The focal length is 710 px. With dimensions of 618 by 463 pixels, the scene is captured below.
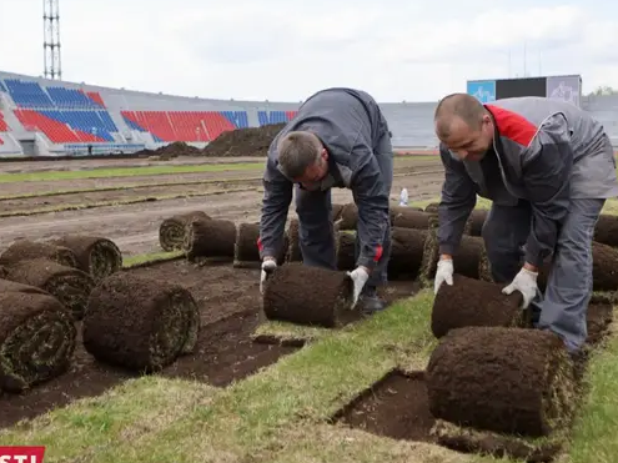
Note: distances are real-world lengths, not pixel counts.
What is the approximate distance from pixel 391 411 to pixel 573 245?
1.75 metres

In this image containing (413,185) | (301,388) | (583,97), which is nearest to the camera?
(301,388)

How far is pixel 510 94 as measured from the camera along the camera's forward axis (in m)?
46.5

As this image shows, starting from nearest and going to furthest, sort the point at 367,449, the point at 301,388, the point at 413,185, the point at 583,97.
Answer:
the point at 367,449, the point at 301,388, the point at 413,185, the point at 583,97

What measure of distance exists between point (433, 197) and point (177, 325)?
13955 millimetres

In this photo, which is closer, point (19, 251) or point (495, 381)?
point (495, 381)

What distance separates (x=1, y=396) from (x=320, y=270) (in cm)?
255

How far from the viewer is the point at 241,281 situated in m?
7.65

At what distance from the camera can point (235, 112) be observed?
74.8 m

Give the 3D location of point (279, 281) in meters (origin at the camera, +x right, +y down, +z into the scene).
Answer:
(-0.24, 0.40, 5.72)

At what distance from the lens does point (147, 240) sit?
11.0 meters

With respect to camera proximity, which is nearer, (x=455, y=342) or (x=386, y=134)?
(x=455, y=342)

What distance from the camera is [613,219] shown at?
362 inches

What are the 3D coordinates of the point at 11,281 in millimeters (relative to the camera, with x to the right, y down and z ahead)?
(-2278, 384, 5397)

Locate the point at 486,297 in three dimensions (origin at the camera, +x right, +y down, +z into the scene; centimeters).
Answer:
(123, 46, 502)

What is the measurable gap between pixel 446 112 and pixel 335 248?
8.49 ft

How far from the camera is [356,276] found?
5698 millimetres

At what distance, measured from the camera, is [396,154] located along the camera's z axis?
53.7 metres

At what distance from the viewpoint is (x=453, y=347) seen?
3874mm

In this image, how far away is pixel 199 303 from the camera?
6.64 metres

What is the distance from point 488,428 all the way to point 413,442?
1.38 ft

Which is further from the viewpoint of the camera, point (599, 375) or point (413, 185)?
point (413, 185)

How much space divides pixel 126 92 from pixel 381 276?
6151 centimetres
